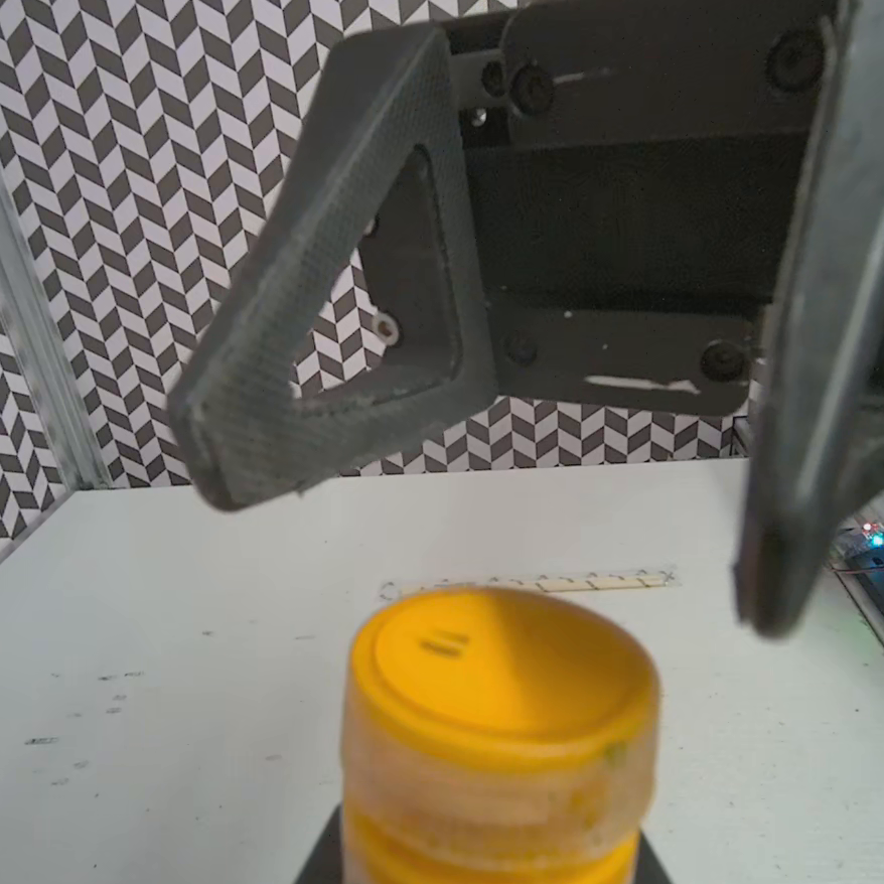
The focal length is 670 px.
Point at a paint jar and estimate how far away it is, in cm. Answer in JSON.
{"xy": [495, 832], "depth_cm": 6.0}
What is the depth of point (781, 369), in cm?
6.2
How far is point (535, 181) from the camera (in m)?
0.127
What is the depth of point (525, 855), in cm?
6.0
